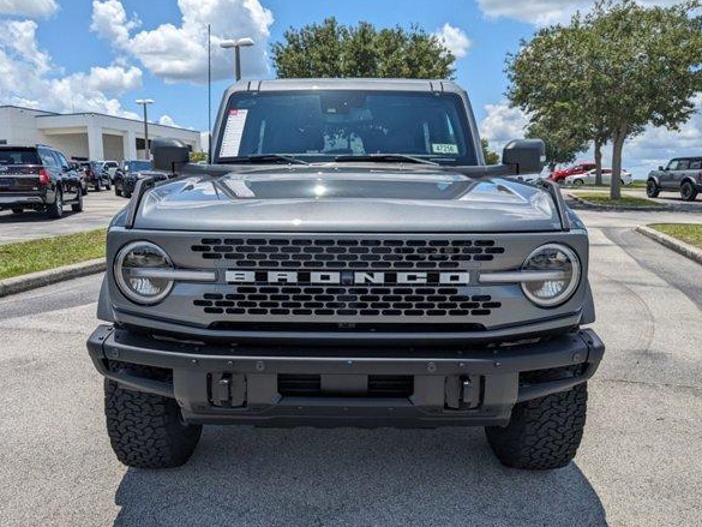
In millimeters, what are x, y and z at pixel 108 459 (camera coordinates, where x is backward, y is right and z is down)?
(-3291, -1169, 943)

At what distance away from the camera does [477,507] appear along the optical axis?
9.47 ft

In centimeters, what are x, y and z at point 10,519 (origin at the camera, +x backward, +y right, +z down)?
(-273, -137, 103)

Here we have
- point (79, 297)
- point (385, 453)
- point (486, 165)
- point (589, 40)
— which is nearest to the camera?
point (385, 453)

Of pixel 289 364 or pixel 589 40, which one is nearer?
pixel 289 364

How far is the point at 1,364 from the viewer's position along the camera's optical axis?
15.8 ft

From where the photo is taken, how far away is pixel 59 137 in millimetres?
63983

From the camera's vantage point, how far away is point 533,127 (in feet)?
195

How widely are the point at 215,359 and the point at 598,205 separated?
23.2m

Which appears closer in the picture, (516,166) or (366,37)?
(516,166)

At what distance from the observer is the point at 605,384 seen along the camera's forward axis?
176 inches

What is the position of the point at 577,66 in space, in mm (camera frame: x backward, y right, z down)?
(-23925, 7788, -6759)

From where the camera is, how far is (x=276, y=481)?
309cm

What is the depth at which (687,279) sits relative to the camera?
868 centimetres

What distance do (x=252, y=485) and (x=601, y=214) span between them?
19574 mm

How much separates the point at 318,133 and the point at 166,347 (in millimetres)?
1999

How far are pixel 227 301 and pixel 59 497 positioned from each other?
1.24 metres

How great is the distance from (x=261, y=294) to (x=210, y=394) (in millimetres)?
412

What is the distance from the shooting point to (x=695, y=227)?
1428 cm

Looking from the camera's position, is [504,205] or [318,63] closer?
[504,205]

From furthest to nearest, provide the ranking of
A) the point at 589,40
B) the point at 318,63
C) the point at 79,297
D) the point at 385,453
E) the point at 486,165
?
the point at 318,63
the point at 589,40
the point at 79,297
the point at 486,165
the point at 385,453

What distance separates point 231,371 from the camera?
2.46 metres

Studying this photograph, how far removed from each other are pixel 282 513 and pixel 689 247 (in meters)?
9.88
